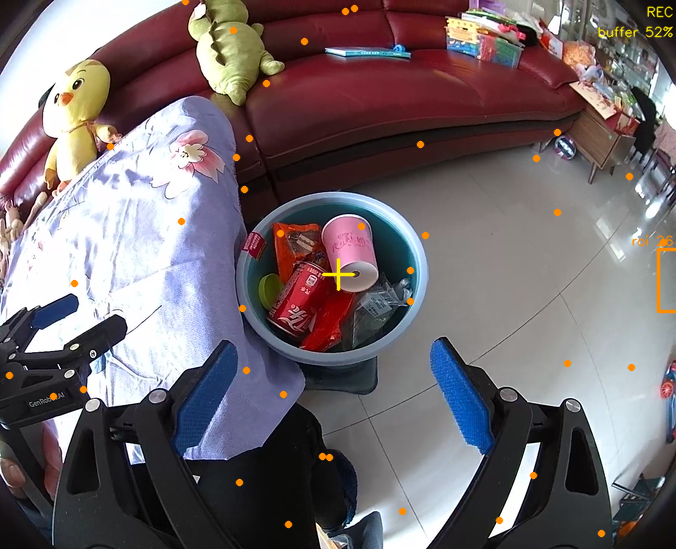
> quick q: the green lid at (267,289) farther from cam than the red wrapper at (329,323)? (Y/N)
Y
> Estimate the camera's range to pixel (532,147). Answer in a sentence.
The camera sees pixel (532,147) at a depth of 105.9 centimetres.
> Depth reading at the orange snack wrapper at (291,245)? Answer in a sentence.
Seen from the camera, the orange snack wrapper at (291,245) lies at a depth of 34.5 centimetres.
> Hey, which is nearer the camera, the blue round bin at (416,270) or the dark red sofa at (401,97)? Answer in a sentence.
Comparing how far the blue round bin at (416,270) and the dark red sofa at (401,97) are from the camera, the nearer is the blue round bin.
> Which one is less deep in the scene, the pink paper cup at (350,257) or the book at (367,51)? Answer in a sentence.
In this photo, of the pink paper cup at (350,257) and the book at (367,51), the one closer to the camera is the pink paper cup.
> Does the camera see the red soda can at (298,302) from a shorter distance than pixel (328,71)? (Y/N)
Y
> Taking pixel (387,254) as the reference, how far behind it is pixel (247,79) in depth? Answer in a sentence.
Seen from the camera, pixel (247,79) lies further off than pixel (387,254) by about 21.4 centimetres.
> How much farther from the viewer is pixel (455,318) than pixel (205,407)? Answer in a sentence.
The front-to-back separation from pixel (205,407) back to pixel (455,318) is 61.3 centimetres.
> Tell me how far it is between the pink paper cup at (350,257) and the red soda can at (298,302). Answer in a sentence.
Measured in 3D, the distance from the pink paper cup at (350,257) to the red soda can at (298,302) is 8.6 centimetres.
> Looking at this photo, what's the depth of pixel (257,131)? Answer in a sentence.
The distance from the camera to pixel (257,131) is 53.2 centimetres.
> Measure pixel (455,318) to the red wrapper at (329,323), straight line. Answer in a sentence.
A string stretched from pixel (455,318) to the red wrapper at (329,323) would measure 53.1 centimetres.
